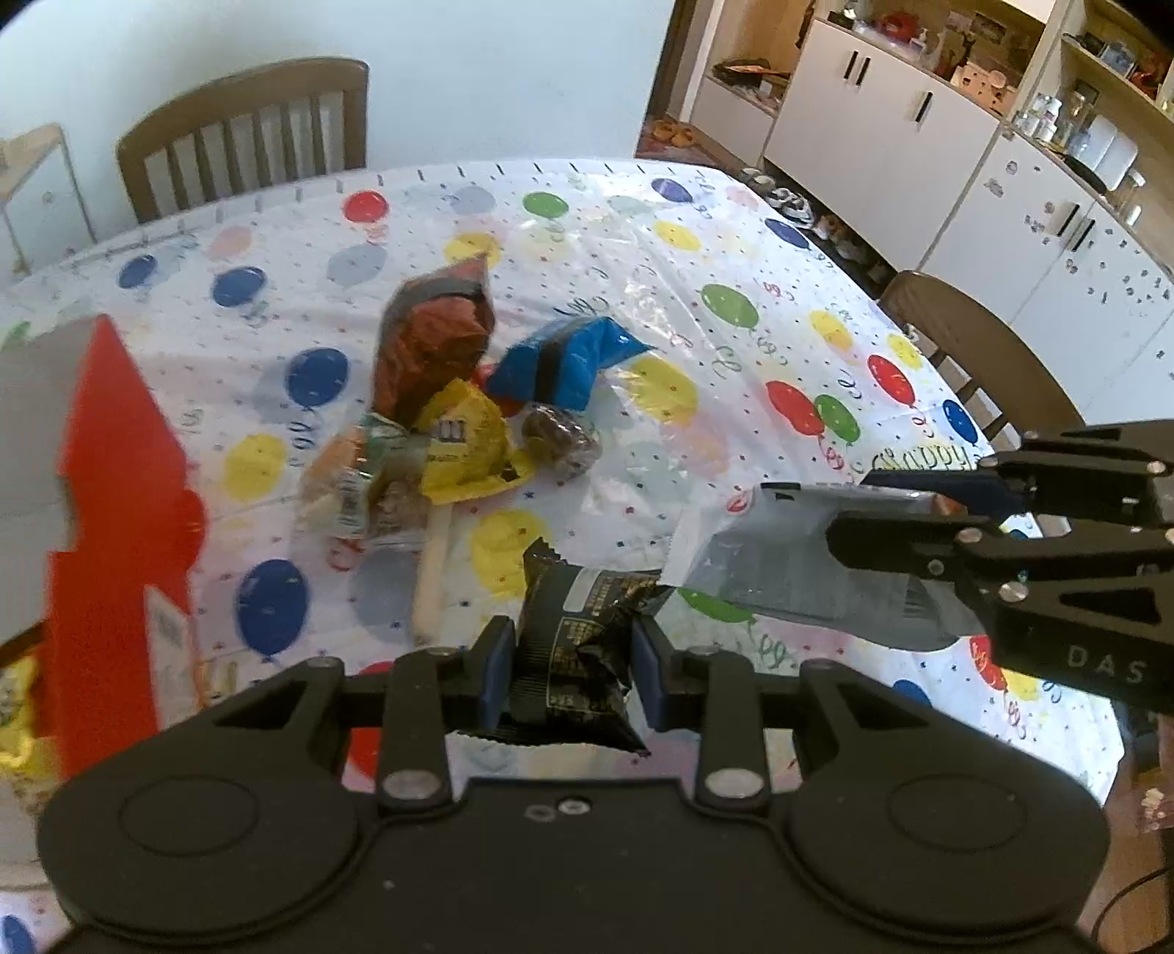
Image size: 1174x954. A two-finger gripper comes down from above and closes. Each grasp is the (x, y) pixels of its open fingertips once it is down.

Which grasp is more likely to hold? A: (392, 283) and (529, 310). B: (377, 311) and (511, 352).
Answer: B

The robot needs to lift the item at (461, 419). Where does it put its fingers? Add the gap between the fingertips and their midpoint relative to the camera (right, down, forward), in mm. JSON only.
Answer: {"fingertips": [[365, 322], [514, 350]], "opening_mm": 79, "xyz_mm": [-69, -82, 256]}

